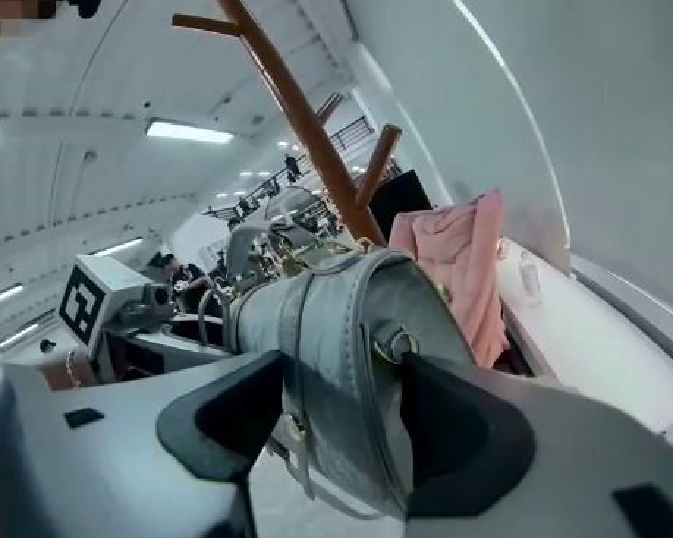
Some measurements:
As far as I can tell, the spot at pixel (307, 390) is 0.09 m from the camera.
In this image, the depth of the spot at pixel (508, 96) is roughly 0.41 m.
The spot at pixel (188, 148) and the spot at pixel (411, 97) are 2.88 m apart.
The spot at pixel (480, 251) is at a depth of 0.62 m.
The distance from the camera to the spot at pixel (411, 97) is 1.34 m.
Comparing the spot at pixel (418, 194) and the spot at pixel (188, 148), the smaller distance from the camera belongs to the spot at pixel (418, 194).
